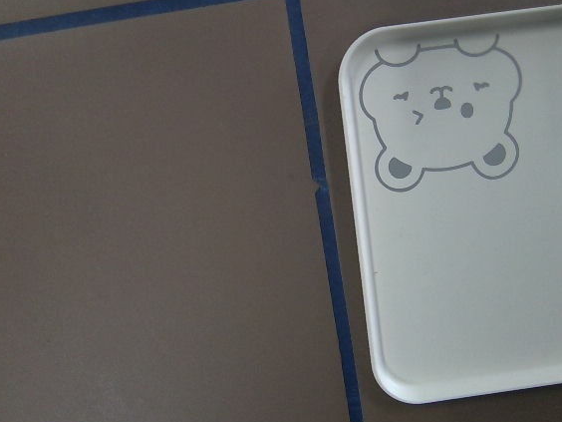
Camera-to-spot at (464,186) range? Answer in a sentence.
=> The spot at (464,186) sits about 12.8 inches away.
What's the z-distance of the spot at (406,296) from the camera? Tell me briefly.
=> Estimated at 13.2 inches.
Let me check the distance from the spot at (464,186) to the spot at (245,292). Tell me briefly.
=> ~6.9 inches
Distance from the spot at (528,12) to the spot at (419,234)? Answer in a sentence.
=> I'd say 6.6 inches.
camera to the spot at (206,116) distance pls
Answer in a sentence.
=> It's roughly 12.7 inches from the lens.
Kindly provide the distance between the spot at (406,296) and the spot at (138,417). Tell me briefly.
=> Roughly 8.6 inches in a straight line.
